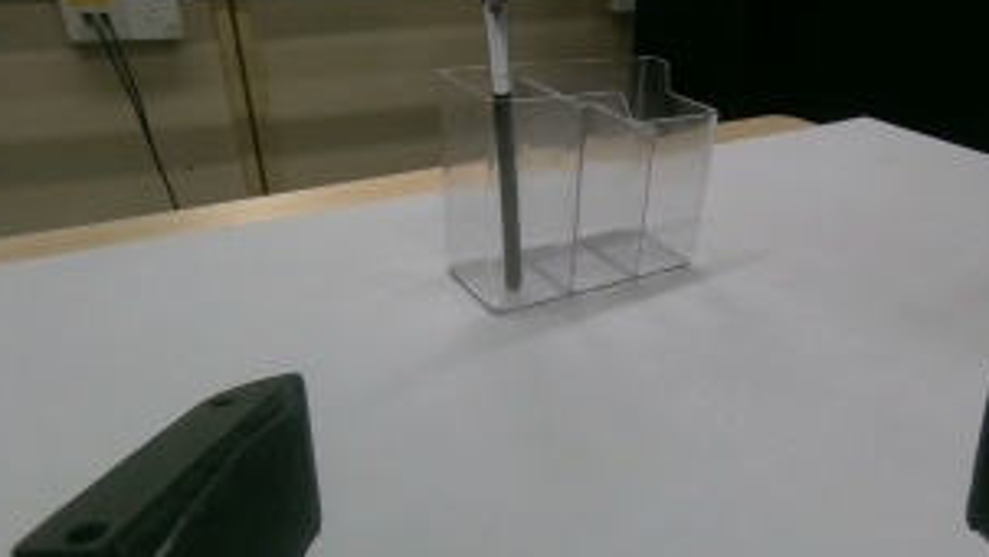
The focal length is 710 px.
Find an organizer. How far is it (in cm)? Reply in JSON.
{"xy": [610, 132], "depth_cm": 31.9}
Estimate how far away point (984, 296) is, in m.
0.389
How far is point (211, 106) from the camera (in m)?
1.300
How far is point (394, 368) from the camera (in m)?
0.297
